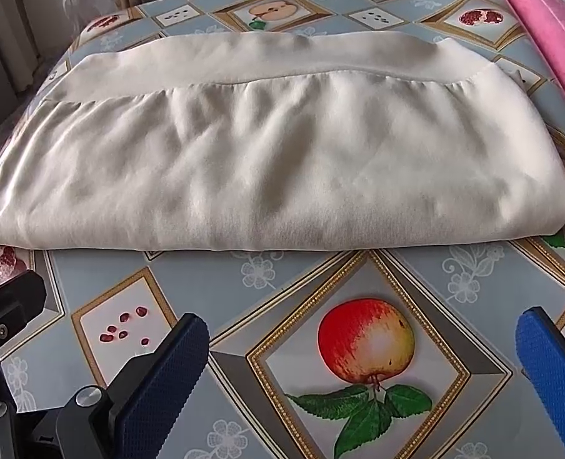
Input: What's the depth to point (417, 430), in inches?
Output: roughly 7.1 in
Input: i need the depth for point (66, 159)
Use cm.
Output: roughly 29.3 cm
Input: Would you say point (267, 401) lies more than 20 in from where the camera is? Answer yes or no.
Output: no
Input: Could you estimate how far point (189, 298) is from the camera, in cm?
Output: roughly 24.2 cm
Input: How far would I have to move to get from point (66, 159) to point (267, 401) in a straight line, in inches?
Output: roughly 9.9 in
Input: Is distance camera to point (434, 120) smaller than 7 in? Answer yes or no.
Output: no
